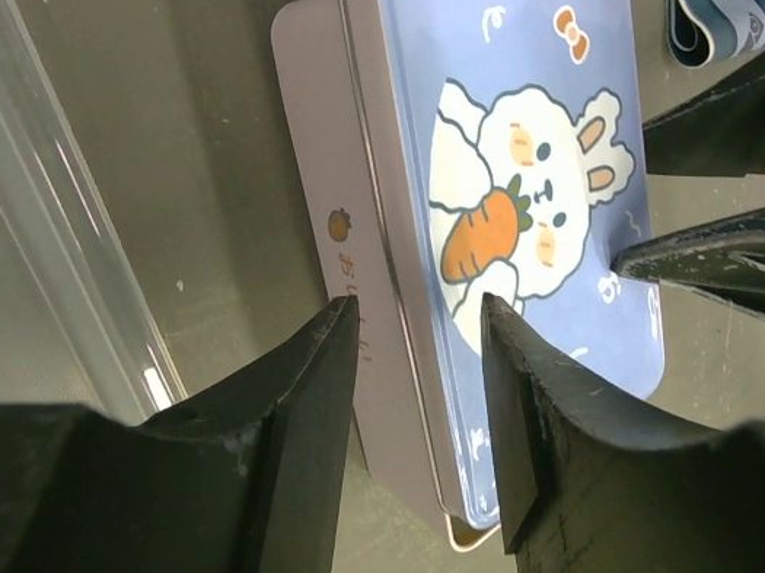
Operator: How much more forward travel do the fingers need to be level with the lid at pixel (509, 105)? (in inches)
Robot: Roughly 2.2 inches.
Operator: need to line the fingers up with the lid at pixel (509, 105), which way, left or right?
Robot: My answer: right.
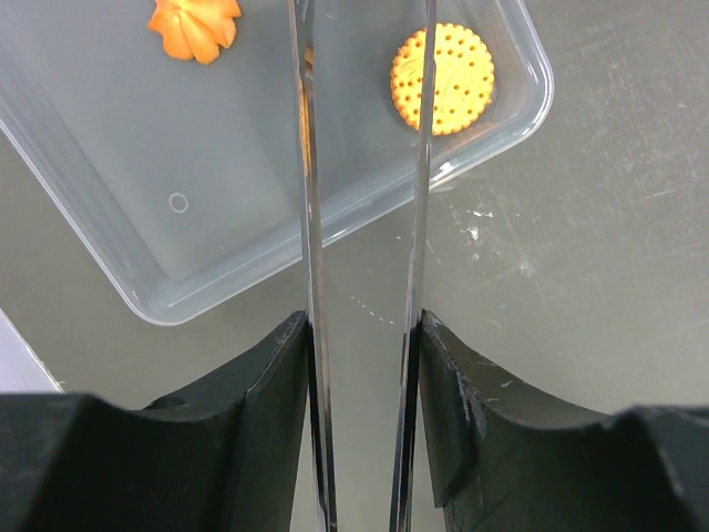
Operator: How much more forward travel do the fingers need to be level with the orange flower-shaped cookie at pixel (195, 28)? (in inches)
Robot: Roughly 5.1 inches.
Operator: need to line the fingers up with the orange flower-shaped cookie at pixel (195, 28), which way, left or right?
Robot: My answer: left.
